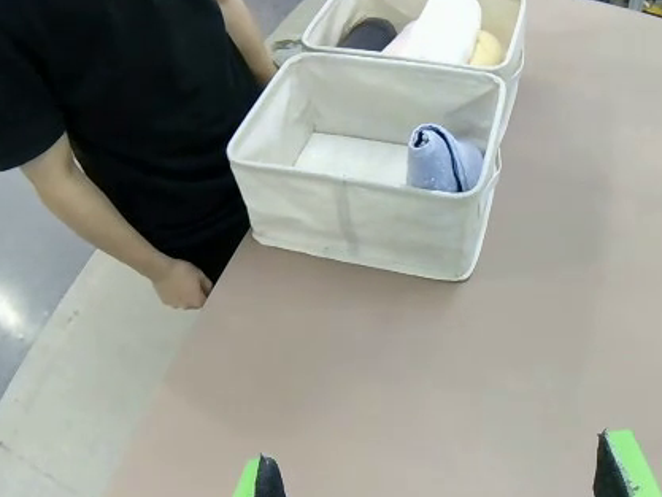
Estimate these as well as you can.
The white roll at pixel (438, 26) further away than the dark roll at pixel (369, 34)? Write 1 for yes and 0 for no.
0
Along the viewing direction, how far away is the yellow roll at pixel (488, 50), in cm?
83.3 cm, roughly.
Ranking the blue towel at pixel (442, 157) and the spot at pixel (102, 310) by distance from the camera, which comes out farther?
The spot at pixel (102, 310) is further away.
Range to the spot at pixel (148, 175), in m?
I'd estimate 0.836 m.
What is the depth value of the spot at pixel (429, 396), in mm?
572 mm, roughly.
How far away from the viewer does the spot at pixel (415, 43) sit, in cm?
Roughly 72.6 cm.
